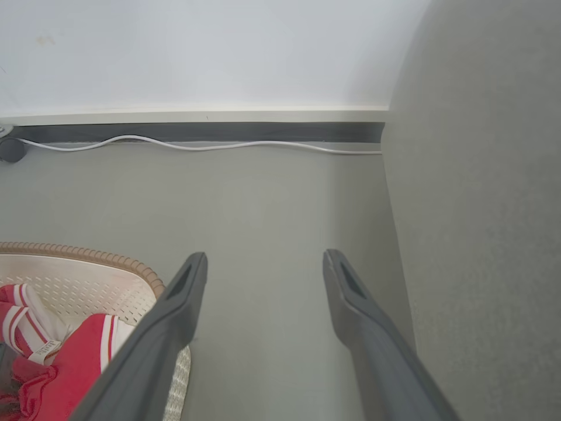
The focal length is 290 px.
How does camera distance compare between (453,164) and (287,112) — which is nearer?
(453,164)

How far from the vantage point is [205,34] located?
472mm

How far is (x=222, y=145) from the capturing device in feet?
2.018

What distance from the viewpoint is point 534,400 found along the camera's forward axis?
11.7 centimetres

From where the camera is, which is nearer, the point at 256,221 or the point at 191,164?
the point at 256,221

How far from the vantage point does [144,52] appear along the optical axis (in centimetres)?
49.6

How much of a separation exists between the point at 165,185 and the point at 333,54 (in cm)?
37.3

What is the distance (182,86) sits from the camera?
21.32 inches

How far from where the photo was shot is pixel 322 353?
1.144 ft

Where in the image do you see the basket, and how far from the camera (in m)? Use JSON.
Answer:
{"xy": [62, 257], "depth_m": 0.268}

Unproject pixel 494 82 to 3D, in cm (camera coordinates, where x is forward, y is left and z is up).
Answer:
(18.2, -12.7, 7.6)

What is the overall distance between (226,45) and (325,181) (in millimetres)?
281

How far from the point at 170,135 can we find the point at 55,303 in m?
0.399

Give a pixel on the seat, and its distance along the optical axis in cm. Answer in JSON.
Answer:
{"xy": [517, 234], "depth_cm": 14.3}

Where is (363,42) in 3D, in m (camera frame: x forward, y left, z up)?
(0.469, -0.127, 0.258)

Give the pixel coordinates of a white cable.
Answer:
(236,145)

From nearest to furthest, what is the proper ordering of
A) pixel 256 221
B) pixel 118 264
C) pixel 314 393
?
pixel 118 264
pixel 314 393
pixel 256 221

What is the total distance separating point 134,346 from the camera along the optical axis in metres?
0.064

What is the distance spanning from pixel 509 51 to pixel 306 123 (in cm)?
41.7

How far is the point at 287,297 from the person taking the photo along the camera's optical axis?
0.397 metres
